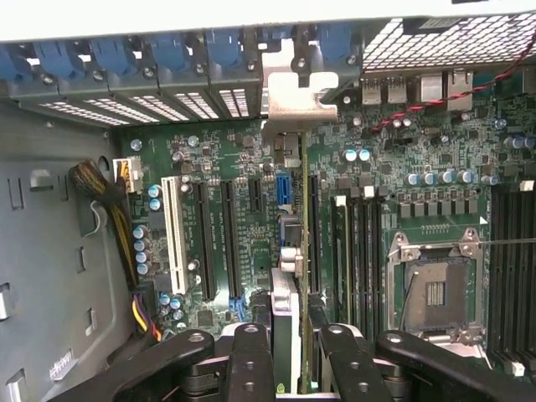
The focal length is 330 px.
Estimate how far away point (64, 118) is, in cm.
17.1
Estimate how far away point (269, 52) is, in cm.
13.2
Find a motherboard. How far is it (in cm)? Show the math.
Pixel: (403, 196)
Opposite edges: (132, 223), (507, 223)
Apparent span = 507 - 132 = 375 px
Real span ~ 28.6 cm
Distance from the camera = focal length * real span / apparent span = 330 * 28.6 / 375 = 25.2 cm
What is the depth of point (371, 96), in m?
0.224
